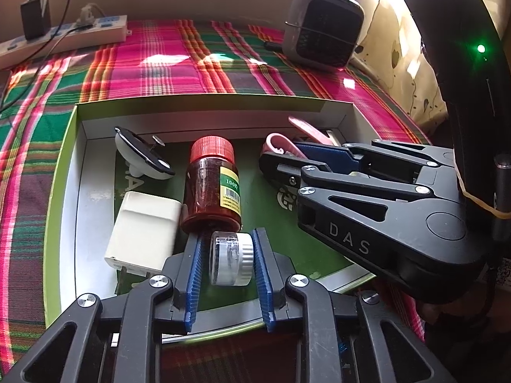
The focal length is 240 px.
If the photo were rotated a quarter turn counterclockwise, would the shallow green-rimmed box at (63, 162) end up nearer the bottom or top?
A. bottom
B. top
A

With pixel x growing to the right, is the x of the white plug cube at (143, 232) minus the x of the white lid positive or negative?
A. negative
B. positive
A

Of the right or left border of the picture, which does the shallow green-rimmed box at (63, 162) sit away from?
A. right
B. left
A

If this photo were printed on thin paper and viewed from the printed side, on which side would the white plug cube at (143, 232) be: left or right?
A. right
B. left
B

